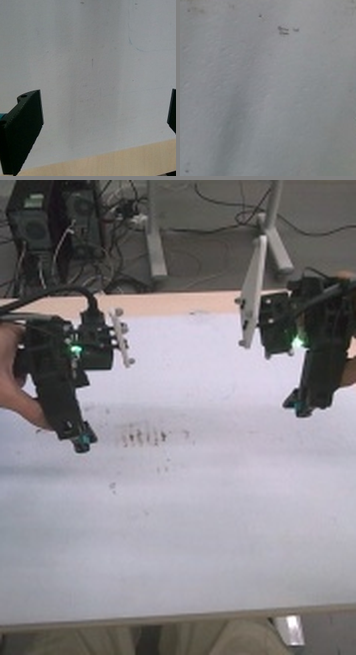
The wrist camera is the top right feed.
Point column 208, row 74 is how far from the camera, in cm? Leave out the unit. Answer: 23.0
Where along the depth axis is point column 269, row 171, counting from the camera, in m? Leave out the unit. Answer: 0.253
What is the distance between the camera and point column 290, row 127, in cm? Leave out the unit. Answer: 24.5
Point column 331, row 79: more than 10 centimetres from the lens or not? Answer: Yep
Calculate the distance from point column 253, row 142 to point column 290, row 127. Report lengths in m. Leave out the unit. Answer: 0.033
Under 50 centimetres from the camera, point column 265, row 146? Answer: Yep
